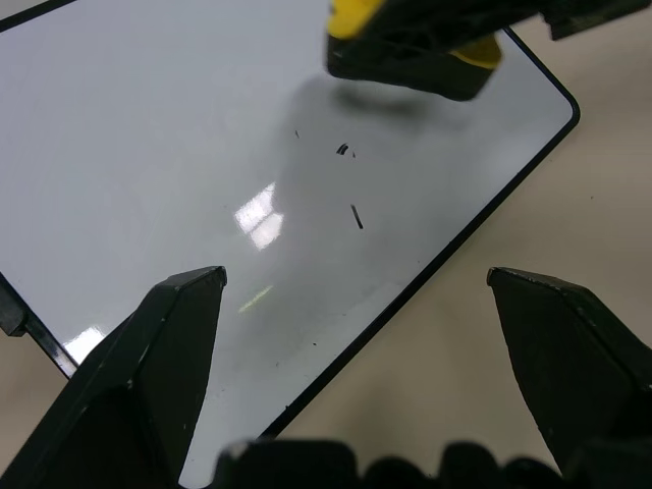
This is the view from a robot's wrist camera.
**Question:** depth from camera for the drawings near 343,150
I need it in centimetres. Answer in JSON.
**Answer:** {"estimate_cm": 18.3}

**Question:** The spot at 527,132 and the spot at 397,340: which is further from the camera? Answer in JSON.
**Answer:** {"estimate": "spot at 527,132"}

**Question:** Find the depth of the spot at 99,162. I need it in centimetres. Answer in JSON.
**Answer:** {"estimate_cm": 15.4}

